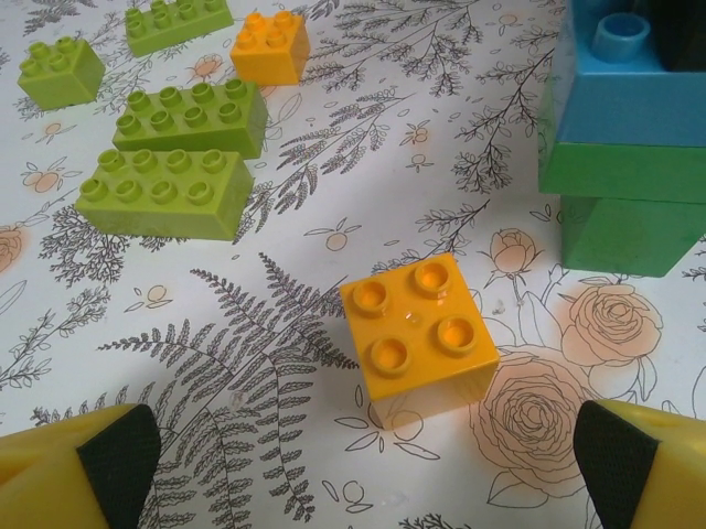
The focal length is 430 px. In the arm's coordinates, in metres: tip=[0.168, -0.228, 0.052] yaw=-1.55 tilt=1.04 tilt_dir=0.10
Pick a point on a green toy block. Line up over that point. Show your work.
Green toy block: at (178, 193)
Spot straight below the gripper: (381, 454)
Gap right in the picture ~ -0.075 m
Gap up in the picture ~ 0.094 m
Picture right, in the arm's axes = (cos(yaw), sin(yaw)) = (cos(-1.55), sin(-1.55)) = (0.021, -1.000)
Picture up, in the arm's axes = (-sin(yaw), cos(yaw)) = (1.000, 0.021)
Move = gap right * picture right + gap up * picture up = -0.075 * (0.021, -1.000) + 0.094 * (1.000, 0.021) = (0.092, 0.077) m
Goal = tip + move = (0.168, -0.228) + (0.092, 0.077) = (0.260, -0.151) m
Length of the move = sqrt(0.092**2 + 0.077**2) = 0.120 m
Lined up before moving (within 0.02 m)? 0.120 >= 0.02, so no
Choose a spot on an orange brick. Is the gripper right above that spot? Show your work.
Orange brick: at (427, 353)
Spot straight below the gripper: (381, 454)
Gap right in the picture ~ 0.015 m
Gap up in the picture ~ 0.016 m
Picture right, in the arm's axes = (cos(yaw), sin(yaw)) = (cos(-1.55), sin(-1.55)) = (0.021, -1.000)
Picture up, in the arm's axes = (-sin(yaw), cos(yaw)) = (1.000, 0.021)
Move = gap right * picture right + gap up * picture up = 0.015 * (0.021, -1.000) + 0.016 * (1.000, 0.021) = (0.016, -0.015) m
Goal = tip + move = (0.168, -0.228) + (0.016, -0.015) = (0.184, -0.243) m
Length of the move = sqrt(0.016**2 + (-0.015)**2) = 0.022 m
Lined up (within 0.02 m)? 0.022 >= 0.02, so no
